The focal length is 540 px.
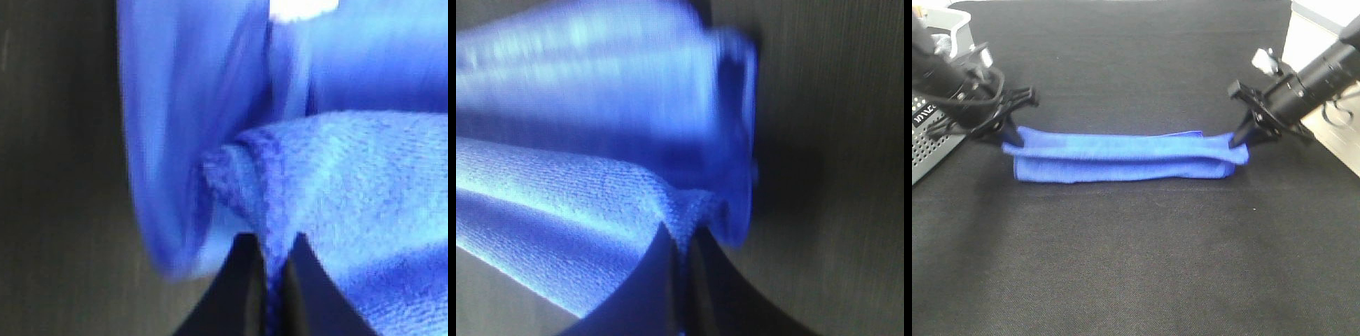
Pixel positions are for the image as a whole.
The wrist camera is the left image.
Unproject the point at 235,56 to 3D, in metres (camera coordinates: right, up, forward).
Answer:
(0.004, 0.037, 0.179)

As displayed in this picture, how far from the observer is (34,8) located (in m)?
0.166

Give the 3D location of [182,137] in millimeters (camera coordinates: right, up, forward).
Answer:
(-14, 10, 178)

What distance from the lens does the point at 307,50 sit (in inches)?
7.26

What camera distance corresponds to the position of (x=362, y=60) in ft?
0.627

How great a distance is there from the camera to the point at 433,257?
0.170 m

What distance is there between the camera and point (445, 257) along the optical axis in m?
0.172

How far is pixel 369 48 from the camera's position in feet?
0.627

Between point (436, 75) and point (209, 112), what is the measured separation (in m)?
0.089

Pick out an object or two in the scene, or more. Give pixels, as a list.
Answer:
- towel (447, 197)

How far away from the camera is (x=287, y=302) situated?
9.2cm

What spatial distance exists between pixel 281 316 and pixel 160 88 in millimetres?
98

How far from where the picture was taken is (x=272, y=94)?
0.597 feet

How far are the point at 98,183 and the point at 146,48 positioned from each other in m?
0.047
